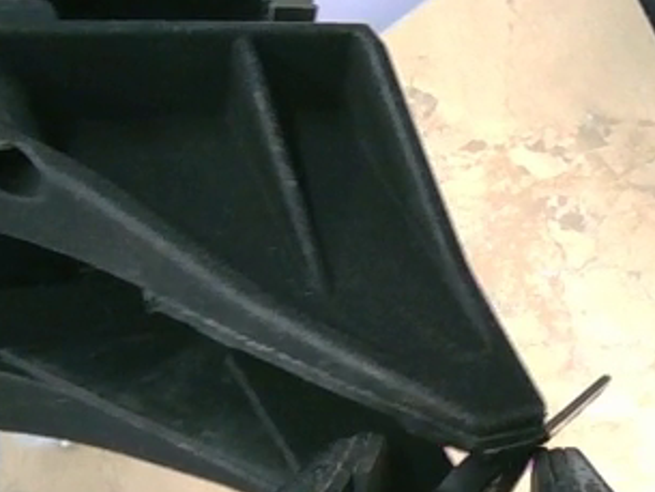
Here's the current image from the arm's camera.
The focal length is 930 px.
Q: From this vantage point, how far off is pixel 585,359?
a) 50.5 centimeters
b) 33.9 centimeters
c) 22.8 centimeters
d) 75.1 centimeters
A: a
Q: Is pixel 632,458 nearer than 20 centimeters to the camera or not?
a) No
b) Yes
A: a
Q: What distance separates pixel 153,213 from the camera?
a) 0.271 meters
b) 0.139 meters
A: b
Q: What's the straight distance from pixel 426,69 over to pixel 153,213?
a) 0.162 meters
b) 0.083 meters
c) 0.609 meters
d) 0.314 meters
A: c
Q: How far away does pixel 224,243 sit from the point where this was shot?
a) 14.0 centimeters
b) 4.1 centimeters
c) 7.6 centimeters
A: a
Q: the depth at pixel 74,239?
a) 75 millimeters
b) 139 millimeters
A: b
